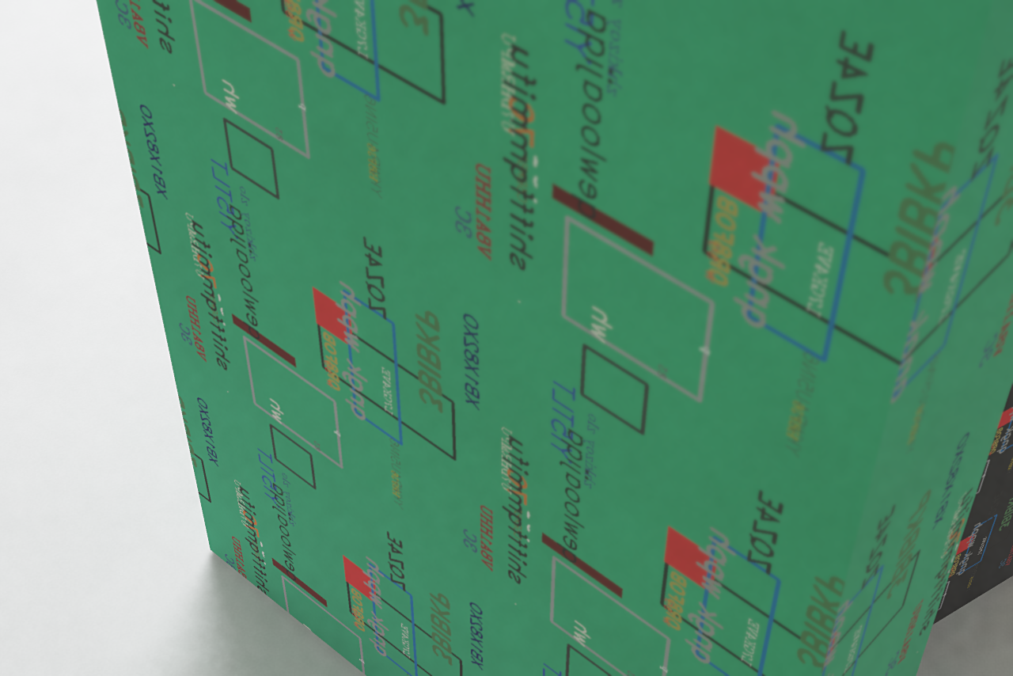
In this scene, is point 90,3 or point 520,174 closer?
point 520,174

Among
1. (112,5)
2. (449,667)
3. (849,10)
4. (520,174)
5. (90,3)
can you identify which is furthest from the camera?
(90,3)

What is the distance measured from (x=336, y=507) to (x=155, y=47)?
12.5cm

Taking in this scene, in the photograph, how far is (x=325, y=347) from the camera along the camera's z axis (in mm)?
368

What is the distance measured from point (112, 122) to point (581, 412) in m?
0.37

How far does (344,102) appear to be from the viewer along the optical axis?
30.9 cm

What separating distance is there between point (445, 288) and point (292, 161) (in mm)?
42

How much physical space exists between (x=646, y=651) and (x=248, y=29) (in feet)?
0.49

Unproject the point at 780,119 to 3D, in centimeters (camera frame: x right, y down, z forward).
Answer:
(3.8, -3.0, 23.5)

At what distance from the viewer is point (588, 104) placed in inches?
10.29

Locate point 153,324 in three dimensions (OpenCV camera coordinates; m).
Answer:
(-0.116, -0.004, 0.555)

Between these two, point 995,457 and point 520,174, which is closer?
point 520,174

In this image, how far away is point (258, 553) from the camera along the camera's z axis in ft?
1.53

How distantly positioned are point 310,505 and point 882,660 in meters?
0.15

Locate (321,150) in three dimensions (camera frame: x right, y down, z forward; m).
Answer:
(-0.036, -0.036, 0.324)

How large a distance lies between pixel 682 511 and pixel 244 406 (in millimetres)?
147

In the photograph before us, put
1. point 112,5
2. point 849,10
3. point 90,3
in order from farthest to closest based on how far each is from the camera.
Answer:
point 90,3, point 112,5, point 849,10

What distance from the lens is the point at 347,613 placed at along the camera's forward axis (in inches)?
17.55

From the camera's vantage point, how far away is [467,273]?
12.30 inches

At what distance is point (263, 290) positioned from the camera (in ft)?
1.23

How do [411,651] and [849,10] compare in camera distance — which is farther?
[411,651]

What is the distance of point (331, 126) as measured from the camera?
316 mm

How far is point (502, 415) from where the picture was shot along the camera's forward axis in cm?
33.3
